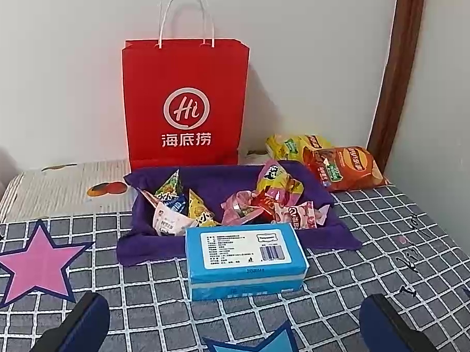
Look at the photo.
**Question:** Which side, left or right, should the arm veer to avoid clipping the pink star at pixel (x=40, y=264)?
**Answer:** right

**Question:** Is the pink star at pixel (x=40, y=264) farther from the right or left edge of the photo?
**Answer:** right

